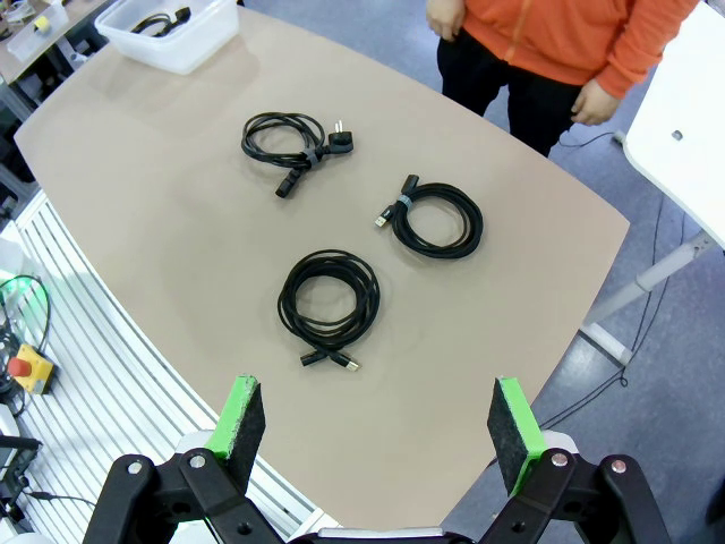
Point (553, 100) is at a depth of 76.2 cm.
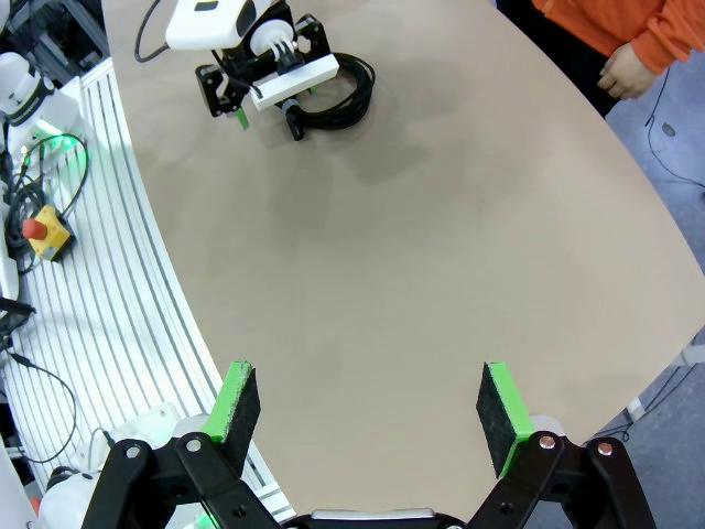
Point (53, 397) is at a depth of 58.1 cm.
